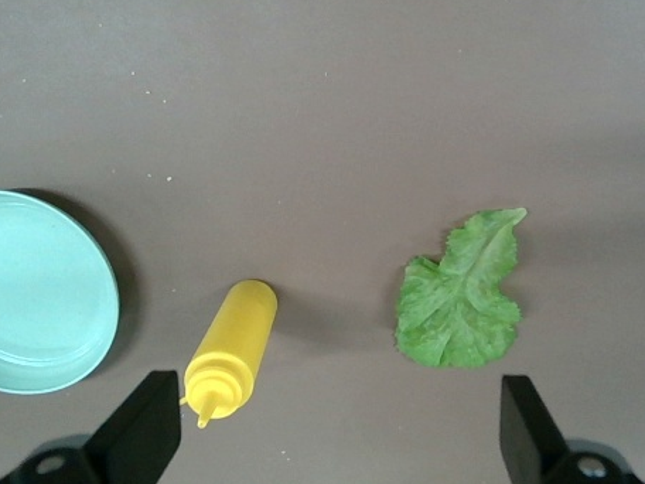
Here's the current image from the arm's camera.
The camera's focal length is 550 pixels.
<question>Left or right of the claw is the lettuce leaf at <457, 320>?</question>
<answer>Right.</answer>
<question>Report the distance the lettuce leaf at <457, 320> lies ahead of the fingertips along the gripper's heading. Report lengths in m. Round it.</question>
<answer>About 0.33 meters.</answer>
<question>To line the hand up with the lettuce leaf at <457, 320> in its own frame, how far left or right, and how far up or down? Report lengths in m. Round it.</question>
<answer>Right by 0.08 meters, then down by 0.10 meters.</answer>
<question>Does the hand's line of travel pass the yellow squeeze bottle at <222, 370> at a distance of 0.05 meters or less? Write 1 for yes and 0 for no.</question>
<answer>0</answer>
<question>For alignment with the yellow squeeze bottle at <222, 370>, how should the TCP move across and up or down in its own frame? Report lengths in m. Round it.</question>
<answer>Left by 0.09 meters, then down by 0.08 meters.</answer>
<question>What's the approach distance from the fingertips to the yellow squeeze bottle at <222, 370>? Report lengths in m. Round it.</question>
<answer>About 0.19 meters.</answer>
